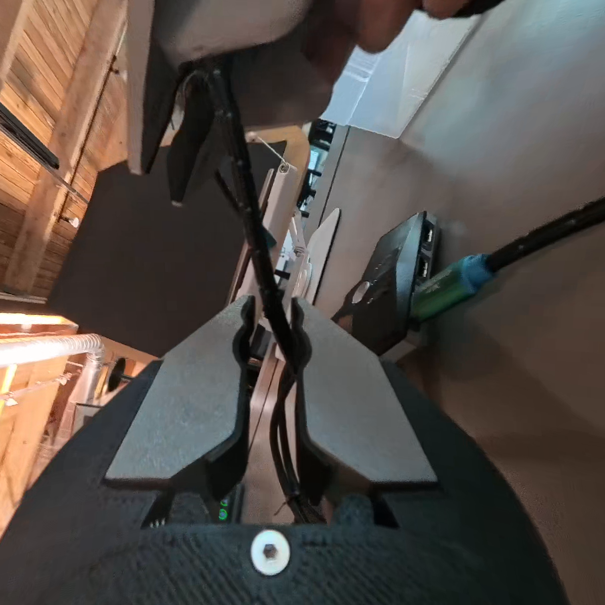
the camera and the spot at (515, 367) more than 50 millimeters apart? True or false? true
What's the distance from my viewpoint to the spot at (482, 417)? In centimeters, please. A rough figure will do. approximately 12 centimeters
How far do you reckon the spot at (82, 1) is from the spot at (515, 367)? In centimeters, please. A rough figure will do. approximately 554 centimeters
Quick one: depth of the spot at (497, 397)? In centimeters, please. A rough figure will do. approximately 12 centimeters
